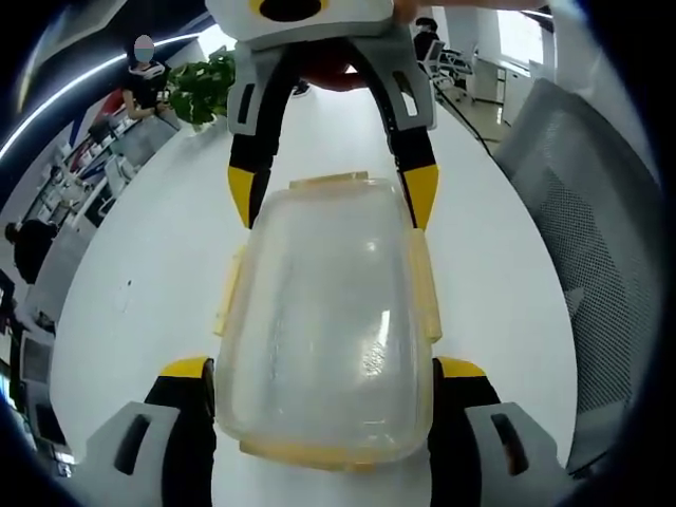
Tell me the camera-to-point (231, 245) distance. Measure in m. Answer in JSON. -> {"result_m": 0.254}
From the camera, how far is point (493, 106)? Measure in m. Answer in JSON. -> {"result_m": 2.262}
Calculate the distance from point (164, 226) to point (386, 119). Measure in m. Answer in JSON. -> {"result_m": 0.413}
